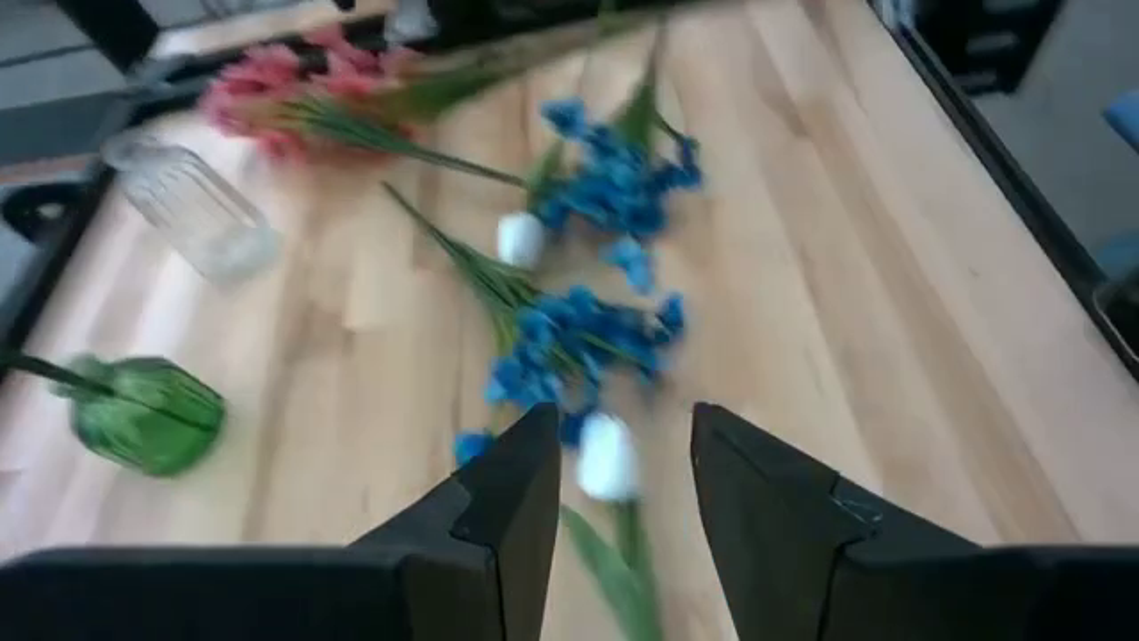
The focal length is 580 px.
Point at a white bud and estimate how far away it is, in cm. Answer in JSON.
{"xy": [607, 472], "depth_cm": 28.9}
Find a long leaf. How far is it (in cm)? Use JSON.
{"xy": [618, 584], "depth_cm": 27.1}
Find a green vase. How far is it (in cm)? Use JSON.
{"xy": [148, 426], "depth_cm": 33.5}
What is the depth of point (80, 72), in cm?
255.8
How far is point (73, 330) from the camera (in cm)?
45.0
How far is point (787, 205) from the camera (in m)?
0.40
